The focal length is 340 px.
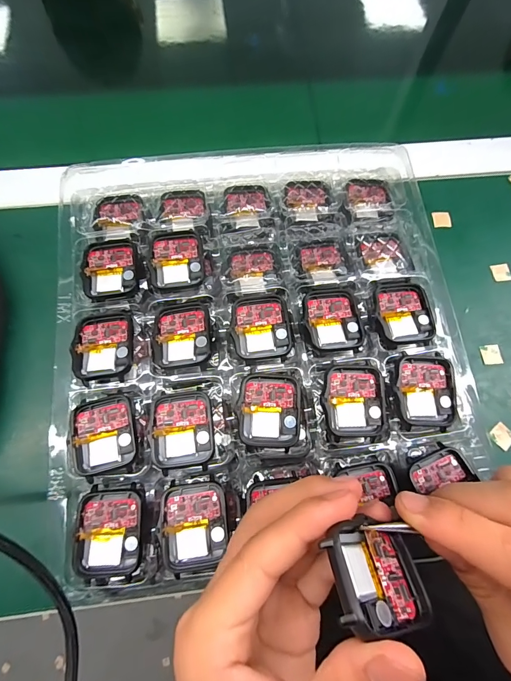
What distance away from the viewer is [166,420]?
0.210 metres

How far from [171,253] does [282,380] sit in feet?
0.390

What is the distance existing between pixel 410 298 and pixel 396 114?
667mm

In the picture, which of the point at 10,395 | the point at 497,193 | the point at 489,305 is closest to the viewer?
the point at 10,395

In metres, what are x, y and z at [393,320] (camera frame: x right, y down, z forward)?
(0.095, -0.014, 0.236)

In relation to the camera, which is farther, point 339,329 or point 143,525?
point 339,329

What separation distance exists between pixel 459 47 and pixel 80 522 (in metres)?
1.566

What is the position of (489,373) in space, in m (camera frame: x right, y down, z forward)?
(0.179, 0.025, 0.264)

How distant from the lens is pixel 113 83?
2.758ft

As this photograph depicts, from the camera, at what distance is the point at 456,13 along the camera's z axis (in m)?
0.577

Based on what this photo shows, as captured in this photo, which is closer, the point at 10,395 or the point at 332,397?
the point at 332,397

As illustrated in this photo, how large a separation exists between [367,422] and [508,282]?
0.624 feet

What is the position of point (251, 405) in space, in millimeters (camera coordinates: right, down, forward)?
(-3, 40, 211)

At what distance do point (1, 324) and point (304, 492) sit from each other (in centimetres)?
24.7

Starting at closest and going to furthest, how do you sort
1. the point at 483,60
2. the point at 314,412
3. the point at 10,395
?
the point at 314,412 < the point at 10,395 < the point at 483,60

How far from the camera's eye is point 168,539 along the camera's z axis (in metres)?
0.194

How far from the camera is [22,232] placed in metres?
0.290

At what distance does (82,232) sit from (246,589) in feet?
0.803

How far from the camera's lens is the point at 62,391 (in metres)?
0.214

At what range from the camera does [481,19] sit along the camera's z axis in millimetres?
1023

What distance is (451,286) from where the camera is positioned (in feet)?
0.937

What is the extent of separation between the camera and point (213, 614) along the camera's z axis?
13.2 cm

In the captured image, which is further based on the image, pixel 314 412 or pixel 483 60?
pixel 483 60
